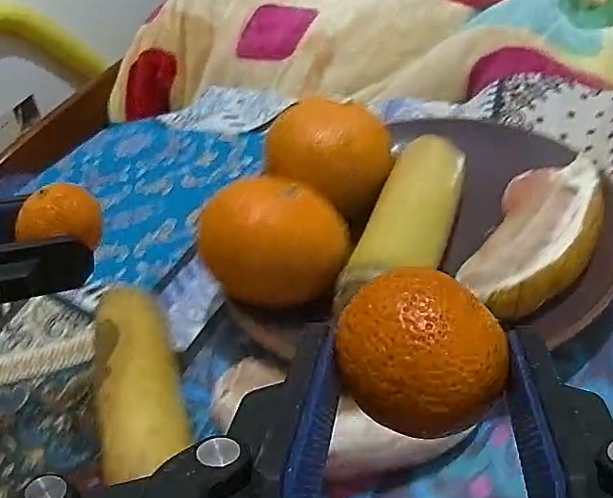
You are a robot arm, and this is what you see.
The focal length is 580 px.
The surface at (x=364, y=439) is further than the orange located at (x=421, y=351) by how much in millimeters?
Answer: My estimate is 76mm.
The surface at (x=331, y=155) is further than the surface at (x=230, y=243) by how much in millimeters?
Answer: My estimate is 37mm.
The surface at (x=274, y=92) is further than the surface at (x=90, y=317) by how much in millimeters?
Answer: My estimate is 303mm.
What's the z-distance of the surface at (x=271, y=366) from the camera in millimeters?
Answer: 236mm or so.
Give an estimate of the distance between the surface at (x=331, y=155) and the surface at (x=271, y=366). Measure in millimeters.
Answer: It's about 102mm.
